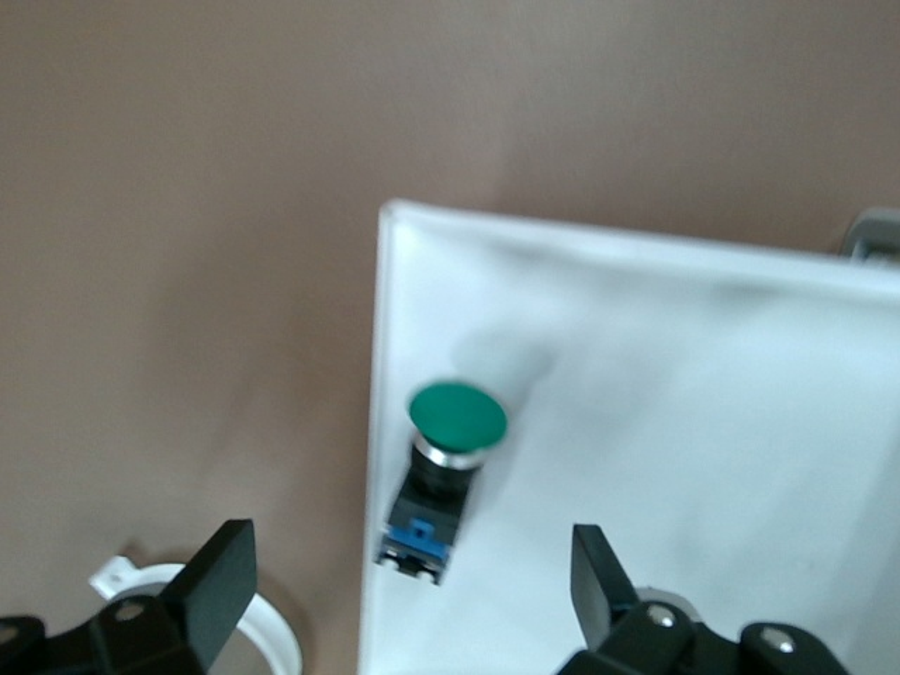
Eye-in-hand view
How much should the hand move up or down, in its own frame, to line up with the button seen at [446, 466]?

Up 6 mm

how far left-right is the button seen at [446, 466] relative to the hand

Right 9 mm

